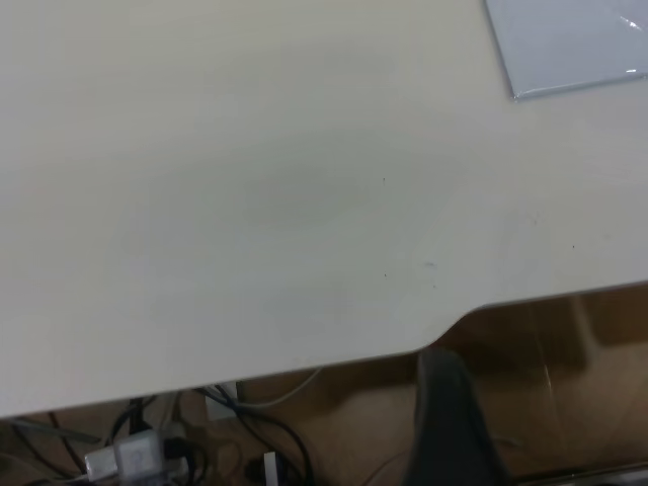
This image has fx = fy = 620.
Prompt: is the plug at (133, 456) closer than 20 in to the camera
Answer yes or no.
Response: no

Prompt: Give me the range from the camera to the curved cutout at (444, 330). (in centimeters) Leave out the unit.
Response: 44.6

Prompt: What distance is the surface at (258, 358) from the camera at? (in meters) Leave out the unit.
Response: 0.441

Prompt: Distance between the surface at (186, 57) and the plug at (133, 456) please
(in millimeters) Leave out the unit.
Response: 798

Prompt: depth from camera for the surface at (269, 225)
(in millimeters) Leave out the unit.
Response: 467

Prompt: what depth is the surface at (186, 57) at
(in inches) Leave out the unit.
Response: 19.8

